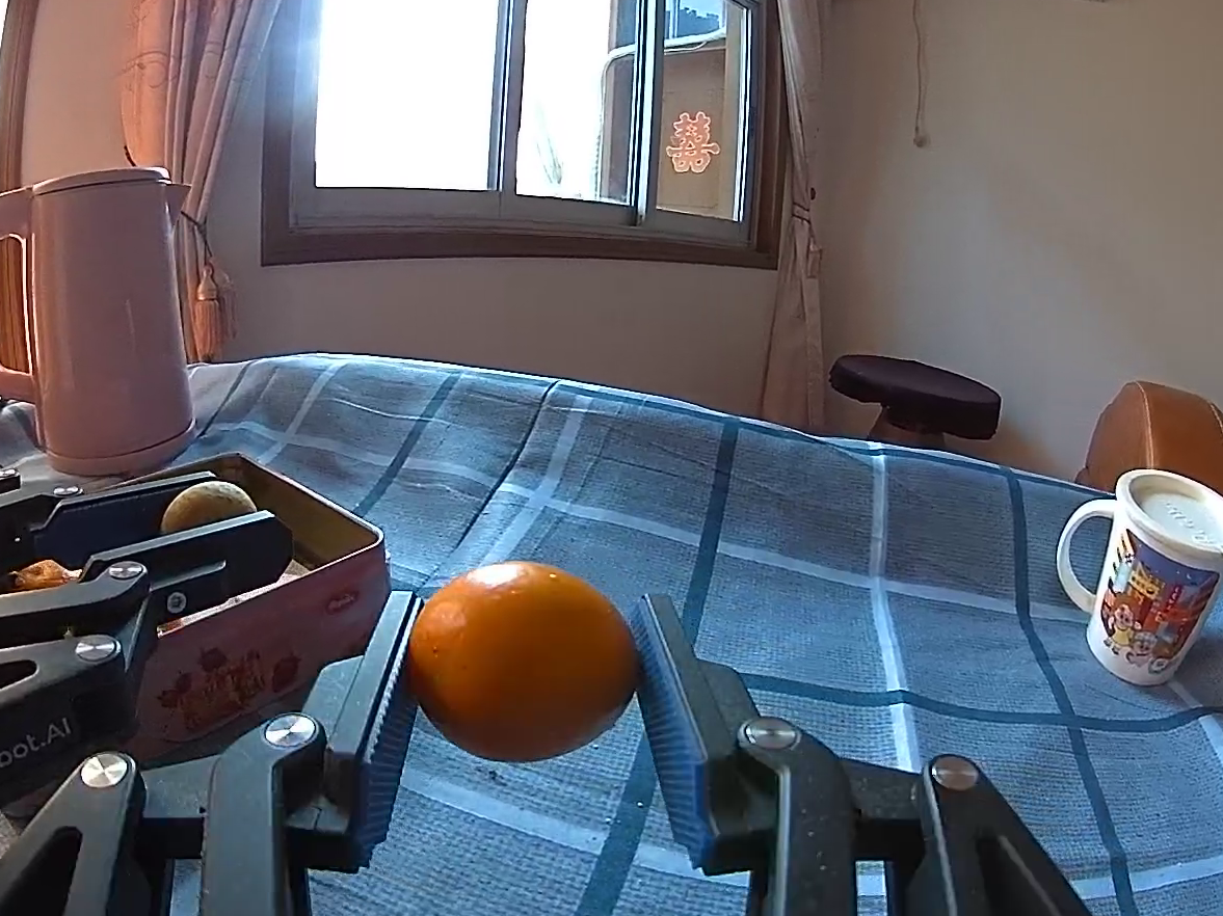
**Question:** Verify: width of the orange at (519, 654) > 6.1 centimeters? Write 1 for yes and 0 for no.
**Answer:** 0

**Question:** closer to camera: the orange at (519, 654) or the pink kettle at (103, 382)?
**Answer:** orange

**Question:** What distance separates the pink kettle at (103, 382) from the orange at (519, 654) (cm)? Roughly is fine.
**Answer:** 45

